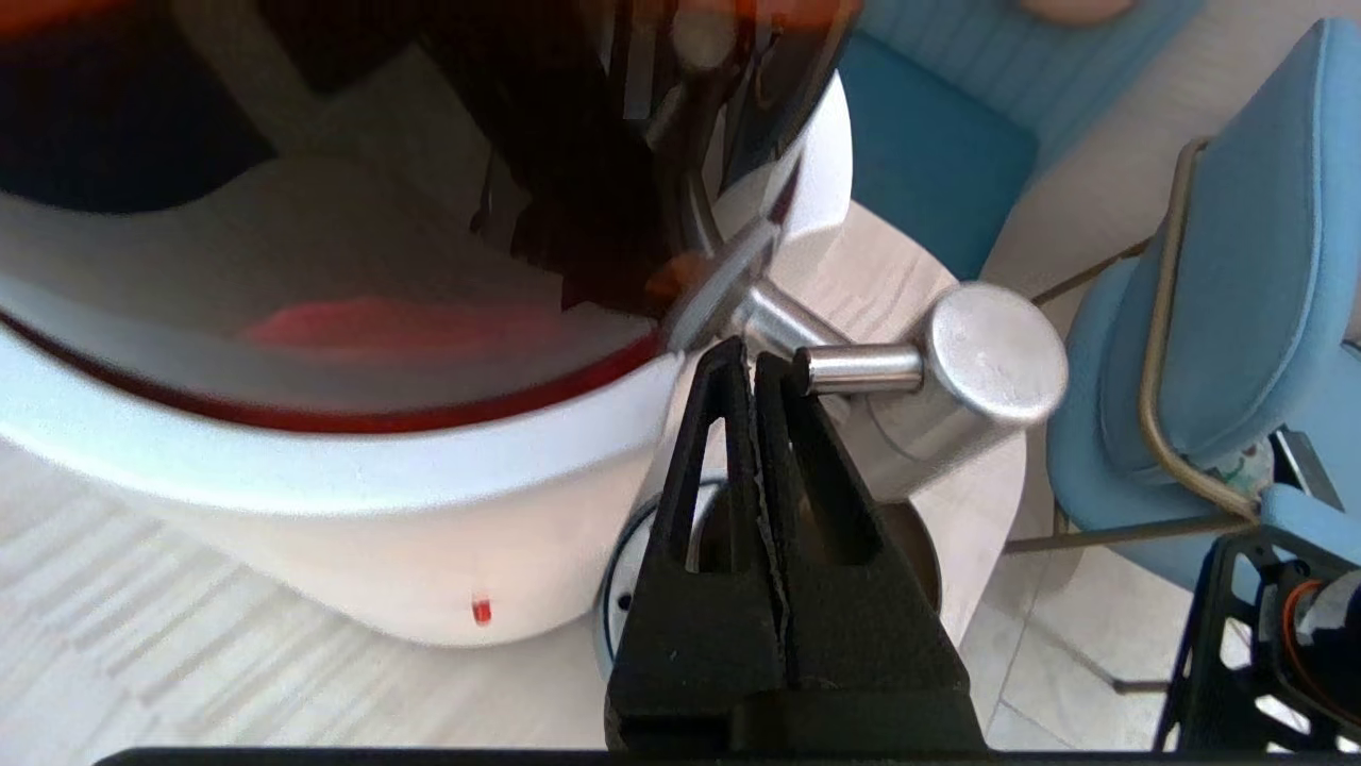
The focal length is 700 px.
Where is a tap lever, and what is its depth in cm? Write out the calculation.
Pixel: (856, 368)
Endpoints: (792, 372), (924, 366)
Apparent span = sqrt((924 - 792)**2 + (372 - 366)**2) = 132 px
Real span ~ 2.1 cm
Depth = focal length * real span / apparent span = 700 * 2.1 / 132 = 11.1 cm
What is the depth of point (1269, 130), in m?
0.68
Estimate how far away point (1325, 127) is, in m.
0.60
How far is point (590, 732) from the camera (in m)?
0.32
